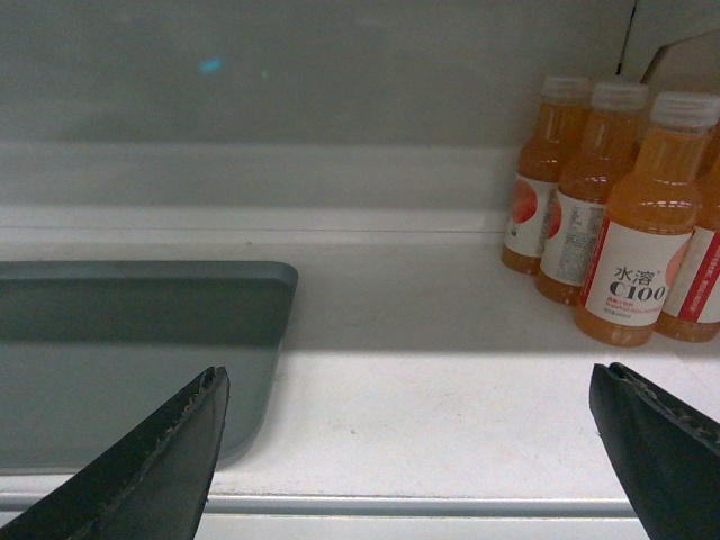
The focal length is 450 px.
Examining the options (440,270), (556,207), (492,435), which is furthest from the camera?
(440,270)

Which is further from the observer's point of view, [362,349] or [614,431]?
[362,349]

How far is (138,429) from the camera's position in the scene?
77 mm

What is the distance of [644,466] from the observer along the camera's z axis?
84 mm

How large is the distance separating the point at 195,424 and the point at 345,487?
201mm

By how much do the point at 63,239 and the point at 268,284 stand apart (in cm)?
29.4

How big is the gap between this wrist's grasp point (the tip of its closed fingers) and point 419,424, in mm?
215

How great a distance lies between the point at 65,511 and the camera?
61mm

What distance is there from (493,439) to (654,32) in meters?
0.404

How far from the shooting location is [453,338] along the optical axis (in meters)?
0.390

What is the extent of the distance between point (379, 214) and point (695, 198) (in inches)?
12.16

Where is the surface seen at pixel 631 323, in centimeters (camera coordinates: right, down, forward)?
(21.6, 3.7, 36.7)

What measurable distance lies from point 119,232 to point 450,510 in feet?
1.621

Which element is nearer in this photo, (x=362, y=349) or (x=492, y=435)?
(x=492, y=435)

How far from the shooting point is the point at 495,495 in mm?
256

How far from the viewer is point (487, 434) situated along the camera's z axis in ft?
0.963

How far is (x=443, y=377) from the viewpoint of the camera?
0.343 meters

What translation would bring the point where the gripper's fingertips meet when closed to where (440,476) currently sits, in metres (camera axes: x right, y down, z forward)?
(0.034, 0.095, 0.165)

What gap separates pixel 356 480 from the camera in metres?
0.263

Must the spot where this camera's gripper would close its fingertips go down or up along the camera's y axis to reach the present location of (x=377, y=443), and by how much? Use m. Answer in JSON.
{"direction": "down", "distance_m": 0.083}

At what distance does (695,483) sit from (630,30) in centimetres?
50.9

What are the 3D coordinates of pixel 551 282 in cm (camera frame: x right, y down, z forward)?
(17.9, 0.5, 43.9)

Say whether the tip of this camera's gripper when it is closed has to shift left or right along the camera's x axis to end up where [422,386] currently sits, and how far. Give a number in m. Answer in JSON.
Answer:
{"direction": "right", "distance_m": 0.031}

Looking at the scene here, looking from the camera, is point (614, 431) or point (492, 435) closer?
point (614, 431)

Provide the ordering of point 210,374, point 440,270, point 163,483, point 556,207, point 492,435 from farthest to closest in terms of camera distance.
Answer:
point 440,270 → point 556,207 → point 492,435 → point 210,374 → point 163,483

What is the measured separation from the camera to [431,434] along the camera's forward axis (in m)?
0.293

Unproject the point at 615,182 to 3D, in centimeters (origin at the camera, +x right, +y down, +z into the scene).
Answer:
(20.6, -7.9, 37.3)
